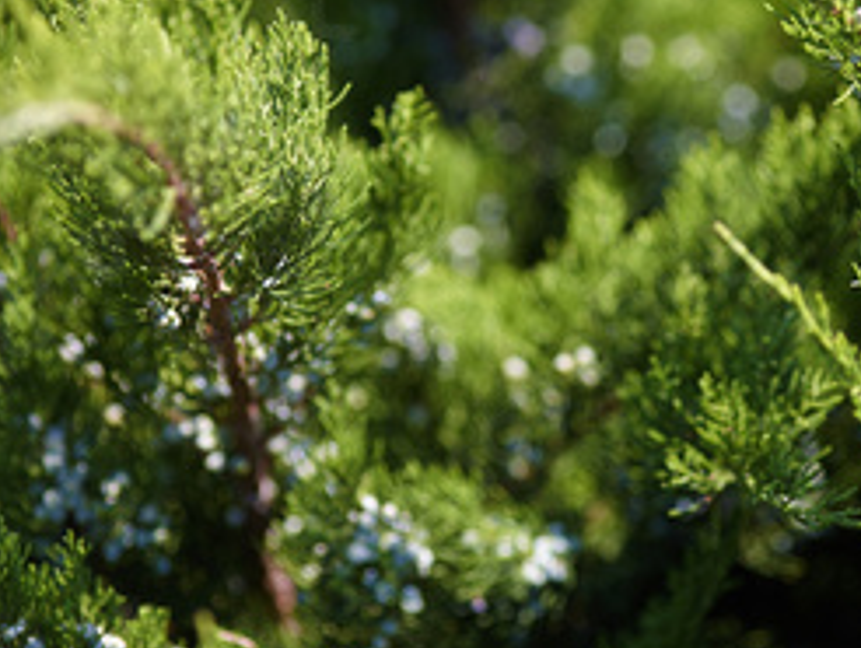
(1) Distance of the brown twig seen at (229, 359) from the lens (inches)? A rough figure will do.
Solution: Roughly 18 inches from the viewpoint.
